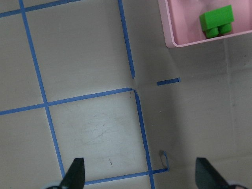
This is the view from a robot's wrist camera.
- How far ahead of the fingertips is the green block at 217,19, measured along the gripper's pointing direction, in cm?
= 28.2
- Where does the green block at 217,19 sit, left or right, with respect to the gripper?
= right
